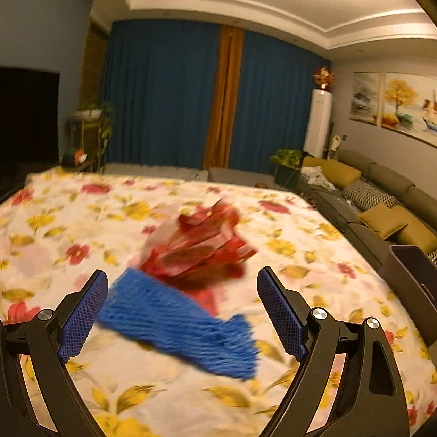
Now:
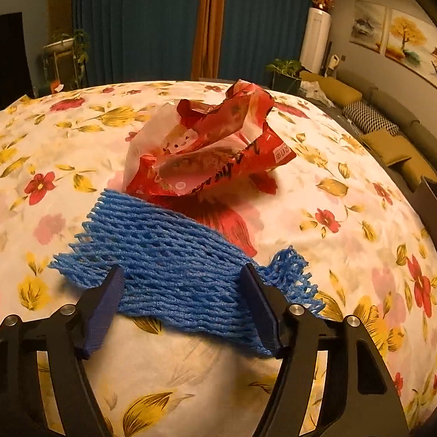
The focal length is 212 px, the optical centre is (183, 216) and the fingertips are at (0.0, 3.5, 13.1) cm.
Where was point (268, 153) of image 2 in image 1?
[233, 251]
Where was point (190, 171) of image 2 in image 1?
[182, 260]
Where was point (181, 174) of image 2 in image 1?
[177, 262]
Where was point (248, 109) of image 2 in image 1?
[222, 222]
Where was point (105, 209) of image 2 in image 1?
[126, 277]
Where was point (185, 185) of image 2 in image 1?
[178, 269]
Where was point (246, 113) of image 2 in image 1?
[221, 225]
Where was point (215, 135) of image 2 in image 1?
[200, 238]
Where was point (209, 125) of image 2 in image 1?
[197, 232]
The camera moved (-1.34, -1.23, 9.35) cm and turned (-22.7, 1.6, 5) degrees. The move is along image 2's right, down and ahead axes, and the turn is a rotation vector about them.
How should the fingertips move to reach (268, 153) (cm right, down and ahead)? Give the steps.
Match in image 1: (233, 251)
Lens distortion: too large to triangulate
Depth ≈ 15.0 cm
Right of the camera ≈ 6.6 cm
Down from the camera ≈ -4.9 cm
From the fingertips = (right, down, depth) - fingertips = (6.6, -4.9, 15.0) - (0.0, 3.5, 13.1) = (6.6, -8.4, 1.9) cm
Is that point where the fingertips would close? no
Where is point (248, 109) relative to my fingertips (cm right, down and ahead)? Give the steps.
Match in image 1: (222, 222)
Lens distortion: too large to triangulate
Depth ≈ 14.5 cm
Right of the camera ≈ 5.0 cm
Down from the camera ≈ -8.3 cm
From the fingertips = (right, down, depth) - fingertips = (5.0, -8.3, 14.5) - (0.0, 3.5, 13.1) = (5.0, -11.8, 1.4) cm
Is that point where the fingertips would close? no
